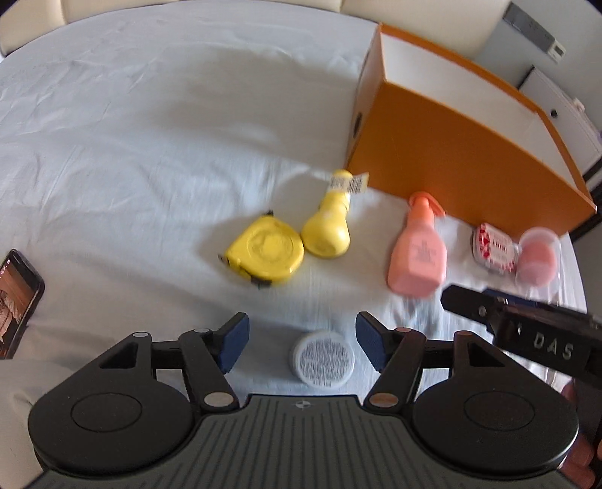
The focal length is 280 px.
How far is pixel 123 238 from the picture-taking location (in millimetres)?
209

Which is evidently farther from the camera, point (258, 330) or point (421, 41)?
point (421, 41)

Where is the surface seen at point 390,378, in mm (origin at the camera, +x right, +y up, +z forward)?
(25, -35, 70)

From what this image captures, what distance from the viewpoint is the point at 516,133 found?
343 mm

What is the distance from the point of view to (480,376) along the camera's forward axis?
6.1 centimetres

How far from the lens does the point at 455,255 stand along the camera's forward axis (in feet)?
0.857

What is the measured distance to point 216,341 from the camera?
0.325 ft

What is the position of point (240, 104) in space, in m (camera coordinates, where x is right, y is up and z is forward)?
(-0.075, 0.182, 0.309)

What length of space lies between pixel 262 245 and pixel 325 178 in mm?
106

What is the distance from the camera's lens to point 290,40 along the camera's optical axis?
1.384 ft

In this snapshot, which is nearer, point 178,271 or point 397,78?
point 178,271

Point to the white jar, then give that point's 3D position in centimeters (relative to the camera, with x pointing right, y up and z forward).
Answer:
(323,359), at (1.4, -7.2, 17.8)

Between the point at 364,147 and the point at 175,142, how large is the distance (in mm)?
196

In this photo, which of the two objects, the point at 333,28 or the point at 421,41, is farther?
the point at 333,28

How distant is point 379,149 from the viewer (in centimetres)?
22.9

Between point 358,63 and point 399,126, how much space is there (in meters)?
0.319

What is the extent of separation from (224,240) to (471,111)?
1.357ft

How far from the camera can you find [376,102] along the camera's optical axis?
19.0cm
